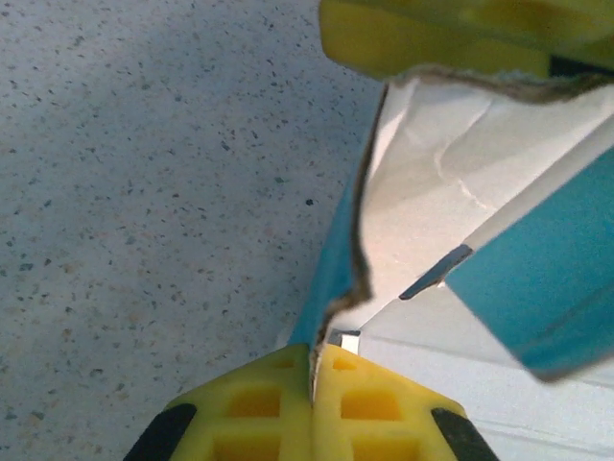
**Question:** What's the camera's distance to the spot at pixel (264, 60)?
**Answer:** 208 mm

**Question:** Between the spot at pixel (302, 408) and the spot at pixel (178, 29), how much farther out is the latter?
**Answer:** 143 mm

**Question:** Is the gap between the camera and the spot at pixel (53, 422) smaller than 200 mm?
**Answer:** yes

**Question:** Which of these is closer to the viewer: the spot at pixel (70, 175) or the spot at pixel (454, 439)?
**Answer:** the spot at pixel (454, 439)

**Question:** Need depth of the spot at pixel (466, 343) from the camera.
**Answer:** 169 mm

